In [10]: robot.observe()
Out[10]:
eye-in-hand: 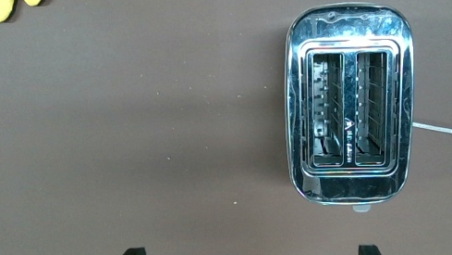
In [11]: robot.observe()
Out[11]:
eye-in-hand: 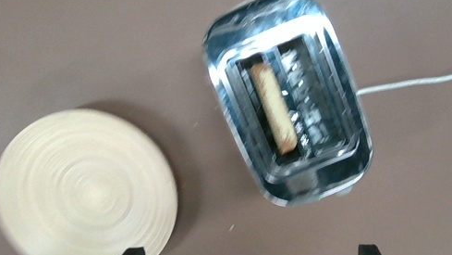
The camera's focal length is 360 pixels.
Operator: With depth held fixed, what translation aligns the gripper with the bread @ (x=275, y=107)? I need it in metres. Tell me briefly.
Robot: Move the gripper 0.011 m right and 0.048 m up.
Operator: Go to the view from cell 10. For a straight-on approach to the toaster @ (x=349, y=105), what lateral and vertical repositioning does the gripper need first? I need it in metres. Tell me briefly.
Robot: About 0.103 m right and 0.048 m up.
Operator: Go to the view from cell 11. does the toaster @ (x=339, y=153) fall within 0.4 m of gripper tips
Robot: Yes.
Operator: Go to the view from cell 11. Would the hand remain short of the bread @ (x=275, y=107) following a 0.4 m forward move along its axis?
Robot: No.
